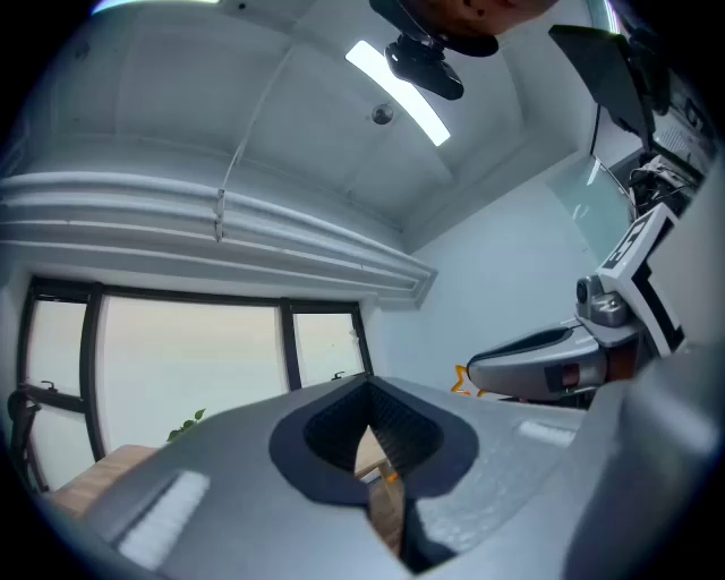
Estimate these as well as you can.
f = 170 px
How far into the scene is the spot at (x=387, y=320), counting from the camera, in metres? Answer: Approx. 1.989 m
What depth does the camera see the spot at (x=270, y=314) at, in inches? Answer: Approx. 55.7 in
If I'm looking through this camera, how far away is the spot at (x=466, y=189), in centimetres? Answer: Approx. 202.3 cm
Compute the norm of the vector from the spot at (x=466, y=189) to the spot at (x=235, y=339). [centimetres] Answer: Approx. 320.8 cm
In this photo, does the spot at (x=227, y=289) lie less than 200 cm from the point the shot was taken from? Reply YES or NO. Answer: YES
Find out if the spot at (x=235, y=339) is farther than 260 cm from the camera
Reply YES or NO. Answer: NO
